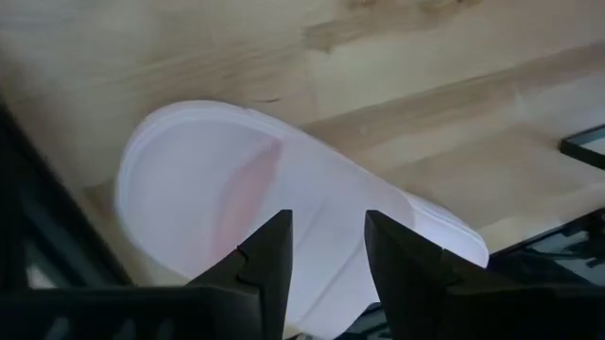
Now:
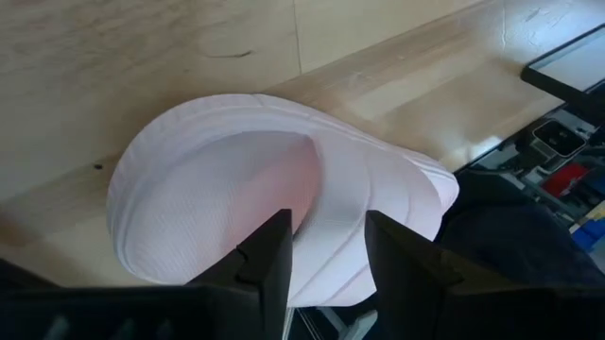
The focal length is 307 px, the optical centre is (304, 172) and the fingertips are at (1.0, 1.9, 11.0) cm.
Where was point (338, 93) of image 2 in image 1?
[352, 140]
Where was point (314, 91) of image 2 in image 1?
[329, 135]
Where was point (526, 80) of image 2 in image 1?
[568, 154]
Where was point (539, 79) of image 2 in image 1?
[586, 155]
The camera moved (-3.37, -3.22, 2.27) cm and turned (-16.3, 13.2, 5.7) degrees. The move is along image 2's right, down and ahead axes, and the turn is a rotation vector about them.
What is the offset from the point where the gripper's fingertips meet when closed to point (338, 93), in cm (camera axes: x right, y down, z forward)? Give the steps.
Match in image 1: (352, 140)
Lens distortion: small
With the camera's turn undone = (352, 140) rotated by (16.3, -13.2, -5.7) degrees = (273, 45)
Parallax in x = 273 − 338 = -65 px
Pixels from centre = 273 − 304 = -31 px
Depth = (focal length × move right − pixels from centre × move ahead) ÷ parallax = (307 × (-3.37) − (-31) × 2.27) ÷ (-65) = (-1034.59 − (-70.37)) ÷ (-65) = -964.22 ÷ (-65) = 14.8 cm
Right of the camera = (x − centre x) × depth ÷ focal length = (338 − 304) × 14.8 ÷ 307 = 1.6 cm
Down from the camera = (y − centre y) × depth ÷ focal length = (93 − 172) × 14.8 ÷ 307 = -3.8 cm
Offset = (right, down, depth) − fingertips = (1.6, -3.8, 14.8) − (1.0, 1.9, 11.0) = (0.6, -5.7, 3.8) cm
Between the fingers? no
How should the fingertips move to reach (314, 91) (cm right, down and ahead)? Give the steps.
Match in image 1: (329, 135)
Lens distortion: small
With the camera's turn undone = (329, 135) rotated by (16.3, -13.2, -5.7) degrees = (248, 41)
Parallax in x = 248 − 314 = -66 px
Pixels from centre = 248 − 304 = -56 px
Depth = (focal length × move right − pixels from centre × move ahead) ÷ parallax = (307 × (-3.37) − (-56) × 2.27) ÷ (-66) = (-1034.59 − (-127.12)) ÷ (-66) = -907.47 ÷ (-66) = 13.7 cm
Right of the camera = (x − centre x) × depth ÷ focal length = (314 − 304) × 13.7 ÷ 307 = 0.4 cm
Down from the camera = (y − centre y) × depth ÷ focal length = (91 − 172) × 13.7 ÷ 307 = -3.6 cm
Offset = (right, down, depth) − fingertips = (0.4, -3.6, 13.7) − (1.0, 1.9, 11.0) = (-0.6, -5.5, 2.7) cm
Between the fingers? no
